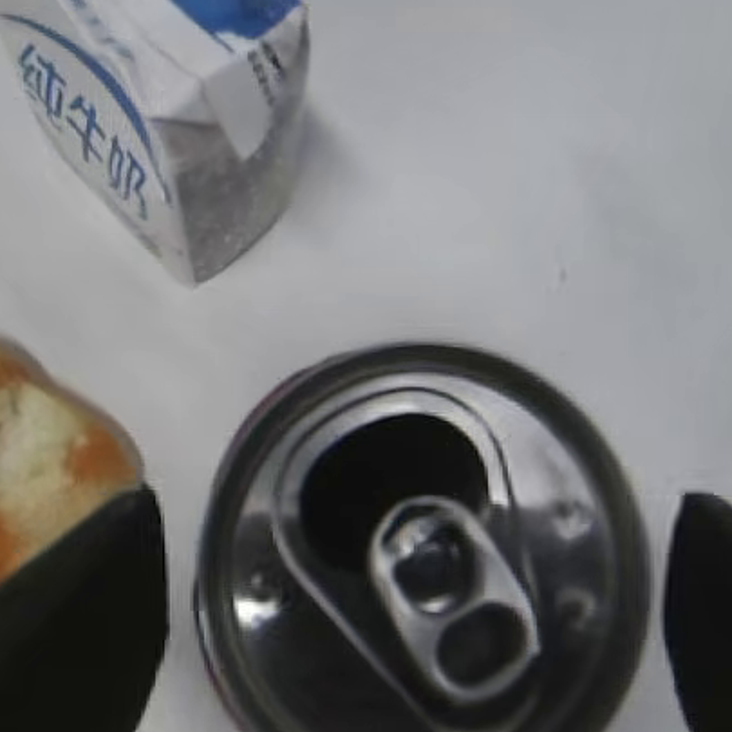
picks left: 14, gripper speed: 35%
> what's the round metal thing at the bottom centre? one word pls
Can
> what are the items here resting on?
They're resting on a plain white surface.
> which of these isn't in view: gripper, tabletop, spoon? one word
Spoon
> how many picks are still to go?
There are 14 picks left.
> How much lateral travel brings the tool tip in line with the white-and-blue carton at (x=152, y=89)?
2.0 in left
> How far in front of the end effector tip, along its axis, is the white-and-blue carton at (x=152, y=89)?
~3.2 in
